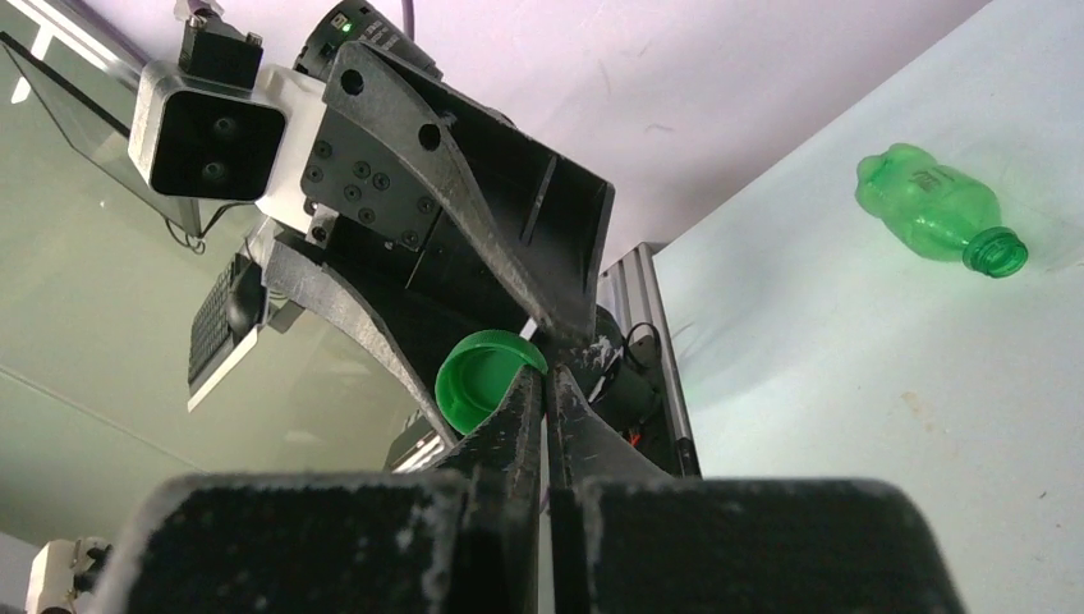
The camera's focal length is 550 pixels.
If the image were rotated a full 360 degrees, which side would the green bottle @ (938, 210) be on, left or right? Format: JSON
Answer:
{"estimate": "right"}
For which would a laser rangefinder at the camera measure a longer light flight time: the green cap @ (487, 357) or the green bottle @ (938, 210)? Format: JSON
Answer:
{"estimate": "the green bottle"}
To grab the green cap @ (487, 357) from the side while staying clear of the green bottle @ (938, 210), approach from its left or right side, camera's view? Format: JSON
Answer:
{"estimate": "left"}
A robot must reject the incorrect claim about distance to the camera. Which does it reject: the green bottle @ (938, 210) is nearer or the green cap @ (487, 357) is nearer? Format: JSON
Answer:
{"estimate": "the green bottle is nearer"}
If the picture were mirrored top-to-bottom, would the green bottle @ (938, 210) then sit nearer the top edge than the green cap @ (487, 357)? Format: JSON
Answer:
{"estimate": "no"}
